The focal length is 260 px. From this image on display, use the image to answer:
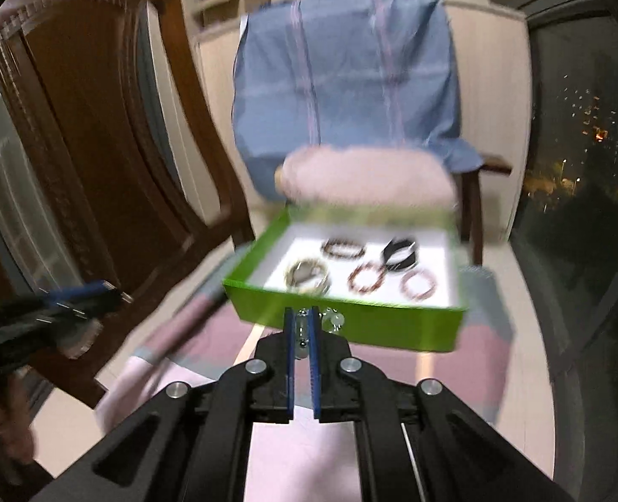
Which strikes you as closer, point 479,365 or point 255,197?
point 479,365

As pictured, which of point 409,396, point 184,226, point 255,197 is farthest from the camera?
point 255,197

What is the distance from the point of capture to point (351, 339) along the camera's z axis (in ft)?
0.925

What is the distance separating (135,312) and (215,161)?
261 mm

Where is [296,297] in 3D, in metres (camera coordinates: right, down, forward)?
(-0.013, 0.049, 0.269)

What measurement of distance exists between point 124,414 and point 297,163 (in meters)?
0.609

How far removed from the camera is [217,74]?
1043 mm

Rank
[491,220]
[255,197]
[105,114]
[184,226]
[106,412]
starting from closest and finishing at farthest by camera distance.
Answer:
[106,412], [105,114], [184,226], [491,220], [255,197]

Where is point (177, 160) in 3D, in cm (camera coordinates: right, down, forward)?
(-68.8, -47.7, 118.5)

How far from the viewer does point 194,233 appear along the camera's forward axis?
1.147ft

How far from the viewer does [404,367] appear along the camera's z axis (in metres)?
0.248

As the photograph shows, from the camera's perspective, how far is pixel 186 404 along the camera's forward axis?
5.4 cm

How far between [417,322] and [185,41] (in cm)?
51.6

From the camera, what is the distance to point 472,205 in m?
0.794

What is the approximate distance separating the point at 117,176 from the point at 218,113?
1.157 m

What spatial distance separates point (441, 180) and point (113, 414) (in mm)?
678

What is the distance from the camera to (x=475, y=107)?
76.7 cm

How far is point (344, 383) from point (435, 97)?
3.441ft

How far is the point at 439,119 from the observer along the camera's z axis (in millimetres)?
822

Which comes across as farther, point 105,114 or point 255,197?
point 255,197

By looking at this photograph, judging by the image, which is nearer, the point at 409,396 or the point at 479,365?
the point at 409,396

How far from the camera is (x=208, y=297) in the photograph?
34.5cm

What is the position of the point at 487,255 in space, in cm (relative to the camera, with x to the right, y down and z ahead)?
(82.0, 1.9, 99.4)
